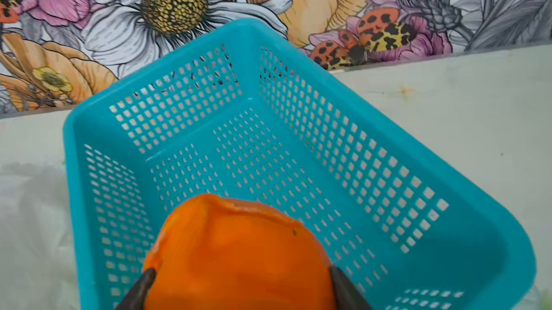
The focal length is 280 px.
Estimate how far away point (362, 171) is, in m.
0.260
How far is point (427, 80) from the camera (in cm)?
37.2
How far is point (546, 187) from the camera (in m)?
0.269
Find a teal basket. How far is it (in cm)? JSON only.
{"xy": [232, 119], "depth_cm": 40.1}
